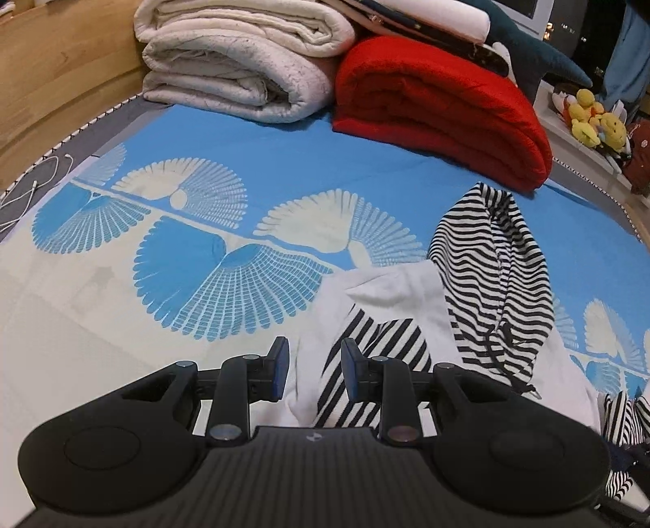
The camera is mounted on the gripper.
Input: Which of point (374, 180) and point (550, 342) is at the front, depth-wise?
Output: point (550, 342)
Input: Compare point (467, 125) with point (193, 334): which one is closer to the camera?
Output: point (193, 334)
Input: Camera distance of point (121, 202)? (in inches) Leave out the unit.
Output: 16.5
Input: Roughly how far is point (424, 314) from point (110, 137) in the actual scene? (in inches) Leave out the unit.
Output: 30.0
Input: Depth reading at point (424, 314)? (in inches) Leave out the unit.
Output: 13.8
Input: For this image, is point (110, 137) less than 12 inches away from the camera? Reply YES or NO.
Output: NO.
